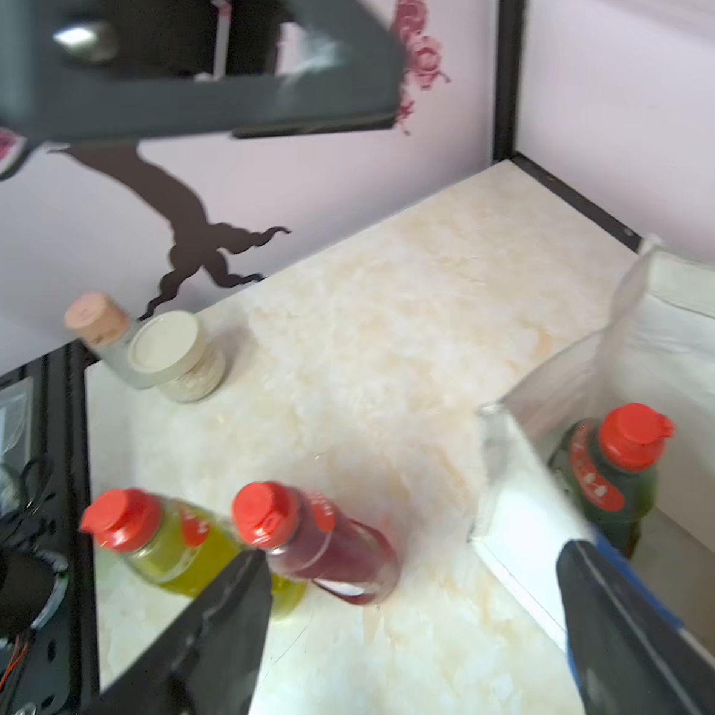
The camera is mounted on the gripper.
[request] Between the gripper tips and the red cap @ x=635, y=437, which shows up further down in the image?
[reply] The gripper tips
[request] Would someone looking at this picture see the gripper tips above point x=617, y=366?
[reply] No
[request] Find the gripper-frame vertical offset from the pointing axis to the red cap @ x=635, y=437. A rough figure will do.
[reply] Down 45 millimetres
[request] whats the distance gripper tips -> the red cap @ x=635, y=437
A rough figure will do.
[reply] Approximately 156 millimetres
